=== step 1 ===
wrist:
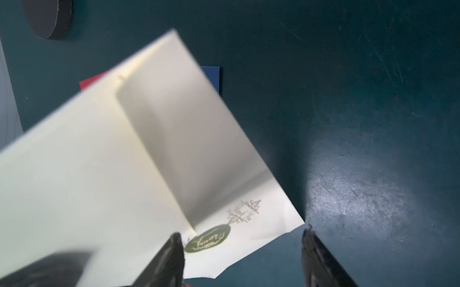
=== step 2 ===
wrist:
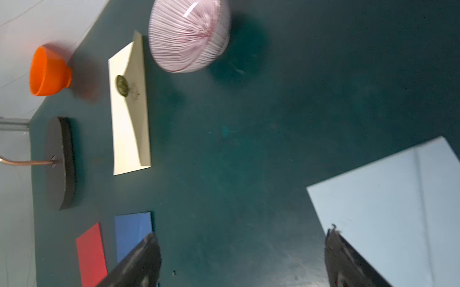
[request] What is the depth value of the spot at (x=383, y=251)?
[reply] Around 16.8 centimetres
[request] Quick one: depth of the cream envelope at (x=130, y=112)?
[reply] Around 31.8 centimetres
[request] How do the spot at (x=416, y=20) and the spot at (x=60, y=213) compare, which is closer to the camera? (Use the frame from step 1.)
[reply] The spot at (x=60, y=213)
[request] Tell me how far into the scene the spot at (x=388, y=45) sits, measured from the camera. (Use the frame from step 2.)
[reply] Around 16.5 centimetres
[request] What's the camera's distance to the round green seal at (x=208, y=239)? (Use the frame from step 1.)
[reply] Around 14.4 centimetres
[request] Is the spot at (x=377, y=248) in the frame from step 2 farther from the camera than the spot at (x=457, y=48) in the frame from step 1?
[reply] Yes
